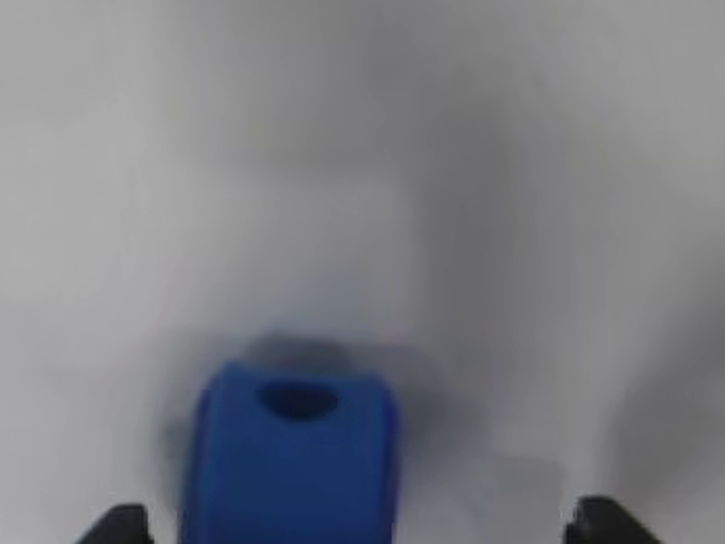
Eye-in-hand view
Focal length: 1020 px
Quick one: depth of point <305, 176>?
around 4.3 inches
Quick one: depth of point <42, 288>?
around 4.5 inches
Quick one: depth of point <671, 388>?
around 4.7 inches
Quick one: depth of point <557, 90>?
around 4.1 inches
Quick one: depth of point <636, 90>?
around 4.1 inches
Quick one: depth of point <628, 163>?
around 4.2 inches
